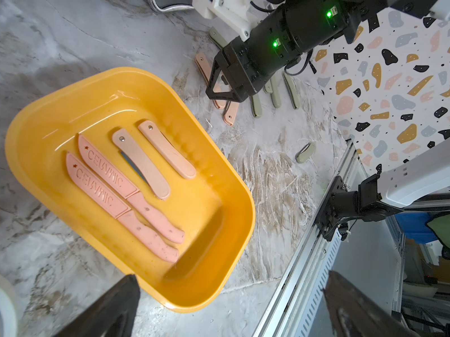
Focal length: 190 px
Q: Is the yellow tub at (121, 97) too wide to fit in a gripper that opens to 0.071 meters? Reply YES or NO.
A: YES
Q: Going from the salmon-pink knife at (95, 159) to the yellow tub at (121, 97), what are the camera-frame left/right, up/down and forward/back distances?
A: right 0.022 meters, then up 0.071 meters, then forward 0.013 meters
